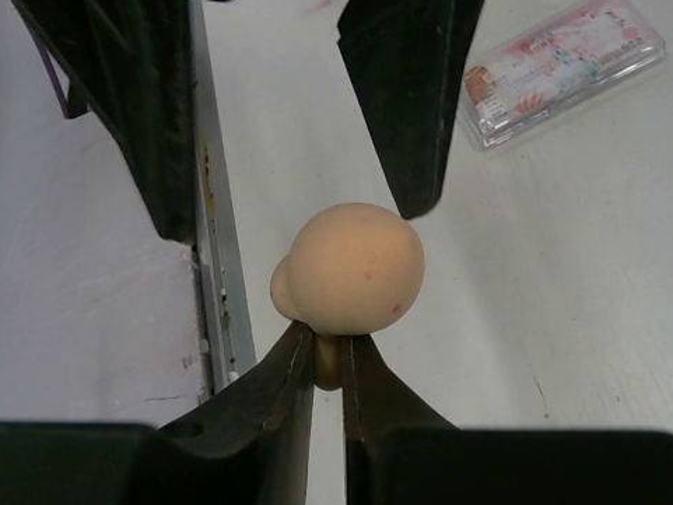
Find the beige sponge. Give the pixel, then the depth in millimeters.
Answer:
[350,270], 115 millimeters

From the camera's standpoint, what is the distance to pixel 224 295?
381 millimetres

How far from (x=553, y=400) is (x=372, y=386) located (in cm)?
21.1

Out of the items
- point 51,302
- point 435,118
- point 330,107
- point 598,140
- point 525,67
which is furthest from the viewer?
point 51,302

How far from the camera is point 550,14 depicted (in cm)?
36.4

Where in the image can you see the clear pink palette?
(563,63)

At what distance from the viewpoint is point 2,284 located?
1.548 ft

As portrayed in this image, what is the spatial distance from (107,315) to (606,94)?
370 mm

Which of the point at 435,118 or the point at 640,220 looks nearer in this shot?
the point at 435,118

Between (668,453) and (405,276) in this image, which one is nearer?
(668,453)

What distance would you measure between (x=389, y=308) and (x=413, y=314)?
0.20 metres

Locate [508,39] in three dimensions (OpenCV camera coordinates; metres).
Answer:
(0.116, -0.143, 0.369)

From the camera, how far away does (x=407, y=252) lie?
118 mm

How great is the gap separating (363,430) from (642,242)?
0.27m

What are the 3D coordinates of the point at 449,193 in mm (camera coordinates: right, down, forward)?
(71, -36, 341)

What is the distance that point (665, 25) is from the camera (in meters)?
0.33

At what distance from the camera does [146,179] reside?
0.12m

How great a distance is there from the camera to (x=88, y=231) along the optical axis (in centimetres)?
45.3

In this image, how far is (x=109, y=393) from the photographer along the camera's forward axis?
37.7cm
